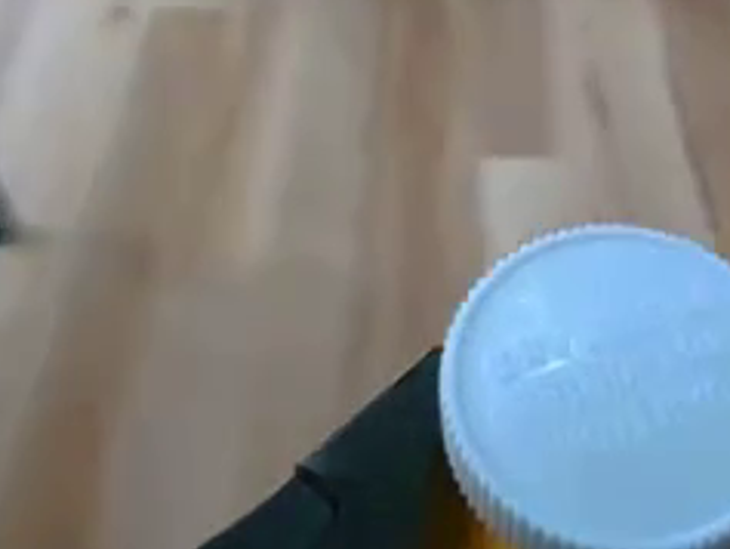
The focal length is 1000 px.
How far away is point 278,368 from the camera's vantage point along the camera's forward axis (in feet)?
1.230

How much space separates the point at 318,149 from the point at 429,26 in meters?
0.098

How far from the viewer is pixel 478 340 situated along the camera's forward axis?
7.7 centimetres

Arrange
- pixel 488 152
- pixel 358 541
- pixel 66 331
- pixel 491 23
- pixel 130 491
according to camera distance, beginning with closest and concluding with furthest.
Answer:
pixel 358 541 → pixel 130 491 → pixel 66 331 → pixel 488 152 → pixel 491 23

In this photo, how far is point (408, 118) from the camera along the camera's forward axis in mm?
452

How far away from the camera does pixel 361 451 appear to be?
0.079 meters

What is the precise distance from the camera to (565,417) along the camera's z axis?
0.073 meters

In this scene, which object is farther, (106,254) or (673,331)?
(106,254)

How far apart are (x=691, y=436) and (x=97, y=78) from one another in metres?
0.459

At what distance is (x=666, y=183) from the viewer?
1.344 ft

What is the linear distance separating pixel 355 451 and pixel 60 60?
18.26 inches

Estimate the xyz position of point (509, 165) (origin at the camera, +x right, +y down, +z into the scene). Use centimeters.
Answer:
(6.4, -4.8, 42.7)

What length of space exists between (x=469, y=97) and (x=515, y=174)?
0.179 ft

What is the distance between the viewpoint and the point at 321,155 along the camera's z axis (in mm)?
442

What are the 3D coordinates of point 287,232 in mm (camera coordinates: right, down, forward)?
(-30, -18, 416)

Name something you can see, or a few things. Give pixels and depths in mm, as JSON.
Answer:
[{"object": "white ribbed screw cap", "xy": [620, 417], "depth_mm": 73}]

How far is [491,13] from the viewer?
493mm

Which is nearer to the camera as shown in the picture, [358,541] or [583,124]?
[358,541]
